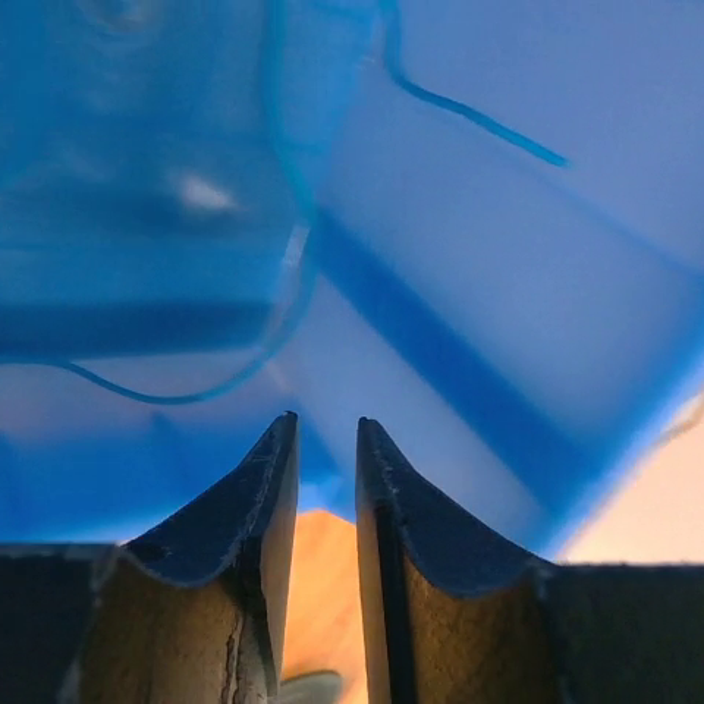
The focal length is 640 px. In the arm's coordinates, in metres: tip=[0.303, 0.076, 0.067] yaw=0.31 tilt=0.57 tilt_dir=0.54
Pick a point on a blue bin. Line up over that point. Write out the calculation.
Blue bin: at (226, 198)
Going straight down, the gripper lands at: (217, 294)
Gap right in the image ≈ 0.006 m
Gap up in the image ≈ 0.029 m
Image right, in the arm's axes = (cos(yaw), sin(yaw)) = (cos(0.31), sin(0.31)) = (0.952, 0.305)
Image up, in the arm's axes = (-sin(yaw), cos(yaw)) = (-0.305, 0.952)
Move = gap right × image right + gap up × image up = 0.006 × (0.952, 0.305) + 0.029 × (-0.305, 0.952) = (-0.003, 0.029) m
Target = tip + move = (0.303, 0.076) + (-0.003, 0.029) = (0.300, 0.105) m
Distance to move = √((-0.003)² + 0.029²) = 0.029 m
Already lined up (within 0.02 m)? 0.029 ≥ 0.02, so no
